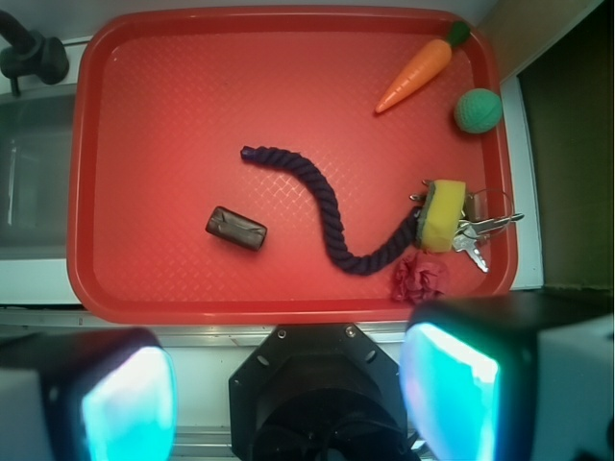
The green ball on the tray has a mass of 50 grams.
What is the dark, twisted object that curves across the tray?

It is a piece of rope.

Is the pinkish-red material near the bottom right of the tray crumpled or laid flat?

It is crumpled.

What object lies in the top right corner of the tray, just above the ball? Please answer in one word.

Carrot

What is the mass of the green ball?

50 grams

Estimate depth: the red tray located at 192,77. A rough figure will do.

roughly 0.31 meters

